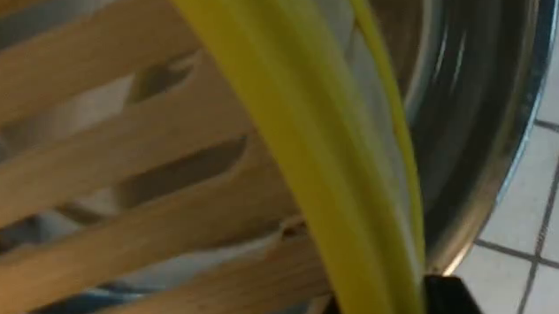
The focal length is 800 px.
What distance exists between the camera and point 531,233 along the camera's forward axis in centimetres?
27.2

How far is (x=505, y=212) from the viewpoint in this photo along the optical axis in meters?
0.27

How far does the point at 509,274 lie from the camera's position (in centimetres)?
27.5

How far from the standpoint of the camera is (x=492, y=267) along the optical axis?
0.28 meters

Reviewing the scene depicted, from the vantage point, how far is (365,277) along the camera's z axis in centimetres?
8.2

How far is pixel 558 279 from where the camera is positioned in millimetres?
271

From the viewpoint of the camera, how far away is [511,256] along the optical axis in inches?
10.79

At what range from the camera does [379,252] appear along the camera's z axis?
0.08 meters
